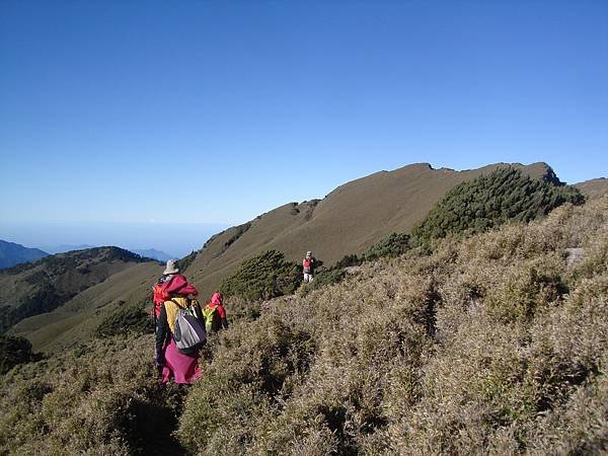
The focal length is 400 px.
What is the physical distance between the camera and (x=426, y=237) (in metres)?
20.4

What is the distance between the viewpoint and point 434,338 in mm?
5160

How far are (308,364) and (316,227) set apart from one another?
4113cm

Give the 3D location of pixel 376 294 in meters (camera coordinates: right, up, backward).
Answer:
(1.37, -1.25, -7.52)

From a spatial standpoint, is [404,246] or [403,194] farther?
[403,194]

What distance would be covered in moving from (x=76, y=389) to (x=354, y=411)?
5.07 meters

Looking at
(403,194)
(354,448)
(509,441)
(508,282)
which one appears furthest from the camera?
(403,194)

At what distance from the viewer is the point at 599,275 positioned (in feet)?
17.0

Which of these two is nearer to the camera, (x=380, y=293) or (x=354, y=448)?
(x=354, y=448)

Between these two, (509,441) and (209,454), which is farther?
(209,454)

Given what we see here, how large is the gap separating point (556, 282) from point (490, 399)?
3.00m

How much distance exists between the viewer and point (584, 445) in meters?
2.55

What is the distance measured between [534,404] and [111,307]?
72409mm

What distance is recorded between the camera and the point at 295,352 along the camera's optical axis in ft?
19.4

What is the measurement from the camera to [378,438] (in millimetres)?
3514

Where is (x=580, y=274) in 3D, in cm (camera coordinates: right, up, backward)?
(393, -66, -567)

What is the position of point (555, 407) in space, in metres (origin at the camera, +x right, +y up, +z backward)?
(1.92, -1.37, -3.03)

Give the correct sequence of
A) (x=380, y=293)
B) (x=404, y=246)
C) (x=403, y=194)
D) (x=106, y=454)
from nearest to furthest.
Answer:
(x=106, y=454)
(x=380, y=293)
(x=404, y=246)
(x=403, y=194)

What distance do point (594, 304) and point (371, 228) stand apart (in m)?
37.2

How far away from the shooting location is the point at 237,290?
28.3m

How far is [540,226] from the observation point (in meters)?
9.52

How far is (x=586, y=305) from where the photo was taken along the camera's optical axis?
421 cm

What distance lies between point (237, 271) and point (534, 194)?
23332 millimetres
